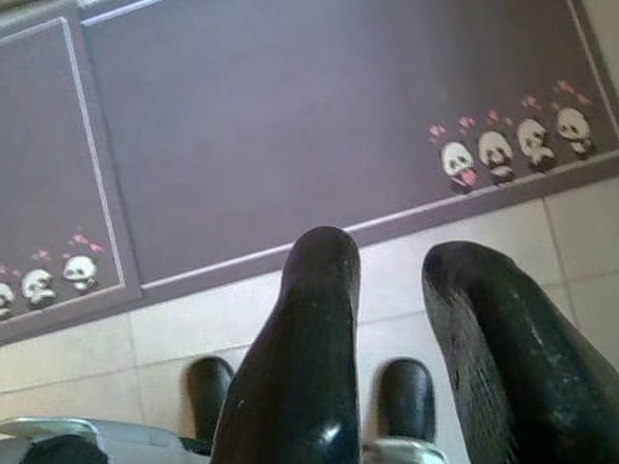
Q1. Looking at this photo, what's the depth of the point at column 171, row 426 (mm)? Tell me briefly.
A1. I'd say 682 millimeters.

Q2. Need to know if the point at column 118, row 47 is further from the camera than the point at column 599, row 200. True or false?
A2. true

Q3. Camera distance of the point at column 250, row 90 (mm)? Tell me briefly.
A3. About 709 millimeters from the camera.

Q4. What depth does the camera see the point at column 368, row 143 at (mm)? Tell me briefly.
A4. The point at column 368, row 143 sits about 670 millimeters away.

